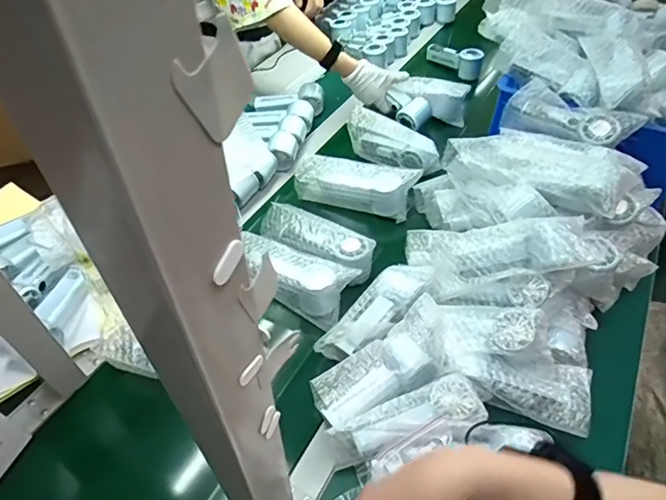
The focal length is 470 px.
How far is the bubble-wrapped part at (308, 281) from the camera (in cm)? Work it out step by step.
Opposite edges: (241, 233), (360, 273)
True size ≈ 19.3 cm
Apparent size = √((360 - 241)² + (273 - 233)²) = 126 px
Depth = focal length · true size / apparent size = 470 · 19.3 / 126 = 72.0 cm
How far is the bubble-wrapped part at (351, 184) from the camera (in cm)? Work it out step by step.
Opposite edges: (294, 179), (407, 195)
True size ≈ 20.8 cm
Apparent size = √((407 - 294)² + (195 - 179)²) = 114 px
Depth = focal length · true size / apparent size = 470 · 20.8 / 114 = 85.8 cm
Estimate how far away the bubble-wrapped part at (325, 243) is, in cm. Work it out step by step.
Opposite edges: (262, 218), (371, 267)
True size ≈ 19.1 cm
Apparent size = √((371 - 262)² + (267 - 218)²) = 120 px
Depth = focal length · true size / apparent size = 470 · 19.1 / 120 = 74.8 cm
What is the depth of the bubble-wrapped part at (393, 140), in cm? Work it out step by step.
Opposite edges: (347, 125), (440, 167)
True size ≈ 20.4 cm
Apparent size = √((440 - 347)² + (167 - 125)²) = 102 px
Depth = focal length · true size / apparent size = 470 · 20.4 / 102 = 94.0 cm
